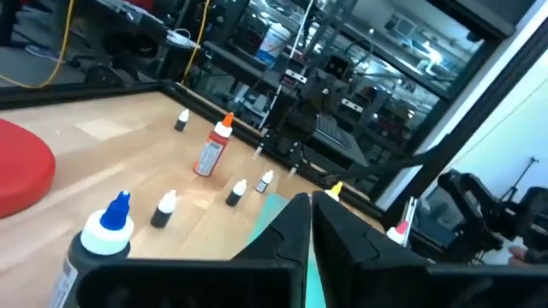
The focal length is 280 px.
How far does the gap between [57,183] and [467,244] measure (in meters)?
0.969

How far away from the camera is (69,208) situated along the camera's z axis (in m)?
0.288

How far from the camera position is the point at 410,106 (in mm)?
2768

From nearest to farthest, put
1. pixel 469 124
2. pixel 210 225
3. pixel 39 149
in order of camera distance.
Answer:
pixel 39 149, pixel 210 225, pixel 469 124

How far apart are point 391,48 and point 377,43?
14.6 cm

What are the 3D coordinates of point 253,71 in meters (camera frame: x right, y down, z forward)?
(-0.087, -0.317, 1.027)

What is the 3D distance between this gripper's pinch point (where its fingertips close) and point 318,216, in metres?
0.025

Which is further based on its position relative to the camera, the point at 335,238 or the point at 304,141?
the point at 304,141

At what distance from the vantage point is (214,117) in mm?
784

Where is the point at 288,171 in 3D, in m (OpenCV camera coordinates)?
(0.032, 0.040, 0.761)

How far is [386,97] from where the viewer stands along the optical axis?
2.801 meters

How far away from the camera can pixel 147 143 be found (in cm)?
48.9

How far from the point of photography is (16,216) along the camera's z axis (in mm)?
252

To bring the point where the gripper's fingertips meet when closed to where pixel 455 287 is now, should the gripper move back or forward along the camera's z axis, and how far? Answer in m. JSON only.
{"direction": "back", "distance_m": 0.075}

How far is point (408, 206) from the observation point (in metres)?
0.737

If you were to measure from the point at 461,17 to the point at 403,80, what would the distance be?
2.558ft

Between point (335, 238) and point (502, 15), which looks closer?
point (335, 238)

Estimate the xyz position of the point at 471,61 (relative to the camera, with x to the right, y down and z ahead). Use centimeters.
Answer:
(174.4, -85.9, 245.4)

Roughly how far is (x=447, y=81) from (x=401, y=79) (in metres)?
0.405

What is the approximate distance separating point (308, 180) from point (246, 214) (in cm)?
35.3

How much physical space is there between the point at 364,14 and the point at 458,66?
100.0cm

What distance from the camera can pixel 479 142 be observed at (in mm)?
2239

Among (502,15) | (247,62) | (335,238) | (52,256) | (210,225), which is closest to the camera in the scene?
(335,238)

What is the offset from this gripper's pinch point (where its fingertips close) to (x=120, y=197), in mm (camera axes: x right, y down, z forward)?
(-108, 6, 64)

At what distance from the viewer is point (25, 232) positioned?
9.55 inches

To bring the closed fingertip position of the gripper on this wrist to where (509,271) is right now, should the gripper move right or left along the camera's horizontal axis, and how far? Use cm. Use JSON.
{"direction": "right", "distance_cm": 1.9}

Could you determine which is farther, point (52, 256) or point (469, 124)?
point (469, 124)
